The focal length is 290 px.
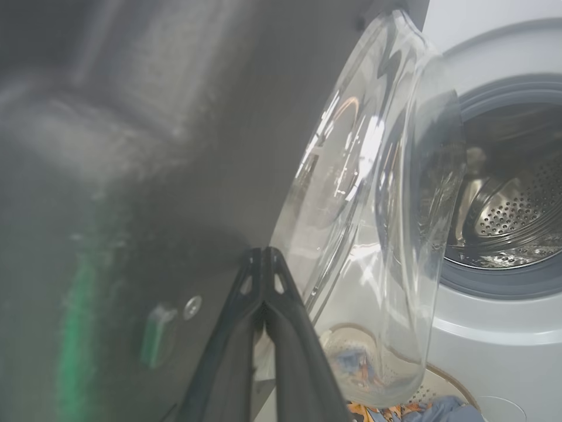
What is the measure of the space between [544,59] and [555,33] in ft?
0.100

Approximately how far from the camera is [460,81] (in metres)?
0.372

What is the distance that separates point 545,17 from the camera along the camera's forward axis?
0.317m

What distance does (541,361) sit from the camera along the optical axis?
1.534ft

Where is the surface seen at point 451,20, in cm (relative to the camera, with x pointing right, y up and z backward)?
(21.6, 24.2, -35.8)

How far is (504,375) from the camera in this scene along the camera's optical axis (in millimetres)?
503

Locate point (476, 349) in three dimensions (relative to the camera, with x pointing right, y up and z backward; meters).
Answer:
(0.337, -0.238, -0.505)

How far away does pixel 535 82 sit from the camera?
1.130ft

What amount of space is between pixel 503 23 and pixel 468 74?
66 millimetres

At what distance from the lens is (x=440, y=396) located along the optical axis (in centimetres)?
52.7

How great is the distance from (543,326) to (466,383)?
0.172 m

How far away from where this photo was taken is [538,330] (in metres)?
0.465

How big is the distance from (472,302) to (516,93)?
1.098 ft

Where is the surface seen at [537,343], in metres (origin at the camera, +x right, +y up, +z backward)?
(0.410, -0.211, -0.462)

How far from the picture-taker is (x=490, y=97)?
1.213 feet

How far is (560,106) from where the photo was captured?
0.347 metres
